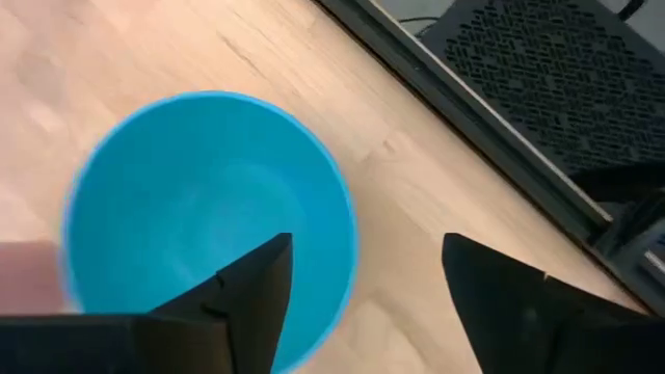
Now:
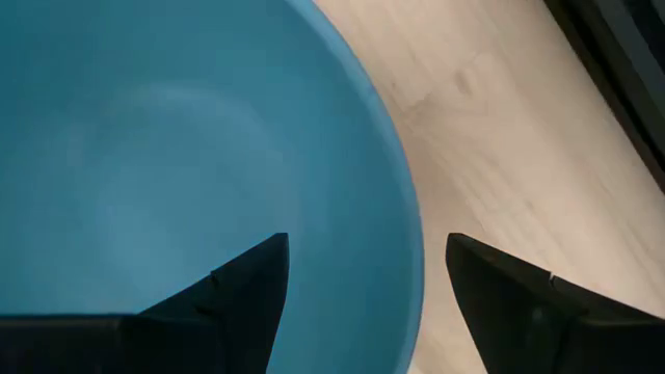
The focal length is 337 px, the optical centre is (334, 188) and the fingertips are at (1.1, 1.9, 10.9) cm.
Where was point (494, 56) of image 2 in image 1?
[401, 130]
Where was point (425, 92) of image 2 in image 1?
[367, 152]
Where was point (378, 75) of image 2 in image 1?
[336, 145]
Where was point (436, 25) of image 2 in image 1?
[366, 118]
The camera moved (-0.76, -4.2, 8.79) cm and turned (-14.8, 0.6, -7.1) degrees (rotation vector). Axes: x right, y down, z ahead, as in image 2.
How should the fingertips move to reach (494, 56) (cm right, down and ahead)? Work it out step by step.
Same point in image 1: (401, 130)
Lens distortion: small
Corrected for the turn = (401, 130) rotated by (14.8, -0.6, 7.1) degrees = (415, 44)
Disparity in x = 415 − 494 = -79 px
Pixels from centre = 415 − 334 = 81 px
Depth = (focal length × move right − pixels from centre × move ahead) ÷ disparity = (337 × (-0.76) − 81 × 8.79) ÷ (-79) = (-256.12 − 711.99) ÷ (-79) = -968.11 ÷ (-79) = 12.3 cm
Right of the camera = (x − centre x) × depth ÷ focal length = (494 − 334) × 12.3 ÷ 337 = 5.8 cm
Down from the camera = (y − centre y) × depth ÷ focal length = (56 − 188) × 12.3 ÷ 337 = -4.8 cm
Offset = (right, down, depth) − fingertips = (5.8, -4.8, 12.3) − (1.1, 1.9, 10.9) = (4.7, -6.7, 1.4) cm
Would closing now pinch that exact spot? no
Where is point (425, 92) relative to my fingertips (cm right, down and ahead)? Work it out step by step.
Same point in image 1: (367, 152)
Lens distortion: small
Corrected for the turn = (367, 152) rotated by (14.8, -0.6, 7.1) degrees = (375, 64)
Disparity in x = 375 − 425 = -50 px
Pixels from centre = 375 − 334 = 41 px
Depth = (focal length × move right − pixels from centre × move ahead) ÷ disparity = (337 × (-0.76) − 41 × 8.79) ÷ (-50) = (-256.12 − 360.39) ÷ (-50) = -616.51 ÷ (-50) = 12.3 cm
Right of the camera = (x − centre x) × depth ÷ focal length = (425 − 334) × 12.3 ÷ 337 = 3.3 cm
Down from the camera = (y − centre y) × depth ÷ focal length = (92 − 188) × 12.3 ÷ 337 = -3.5 cm
Offset = (right, down, depth) − fingertips = (3.3, -3.5, 12.3) − (1.1, 1.9, 10.9) = (2.2, -5.4, 1.4) cm
Would closing now pinch that exact spot? no
